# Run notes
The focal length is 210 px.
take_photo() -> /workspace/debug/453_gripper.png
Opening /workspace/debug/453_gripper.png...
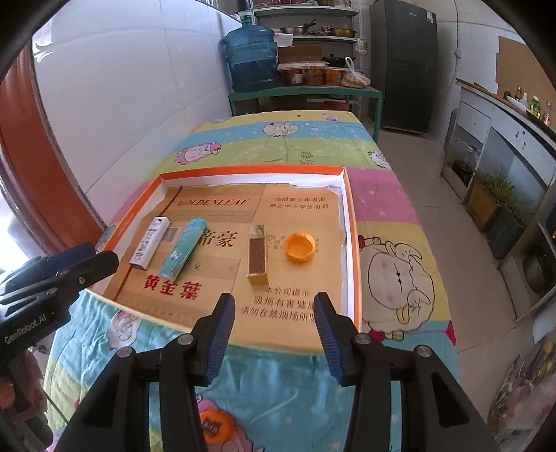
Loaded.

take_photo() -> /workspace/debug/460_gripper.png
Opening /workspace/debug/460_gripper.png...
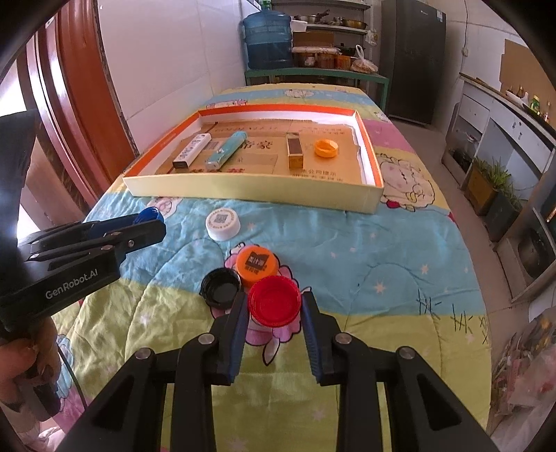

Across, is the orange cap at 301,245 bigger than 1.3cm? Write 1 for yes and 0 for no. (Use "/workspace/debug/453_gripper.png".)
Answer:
1
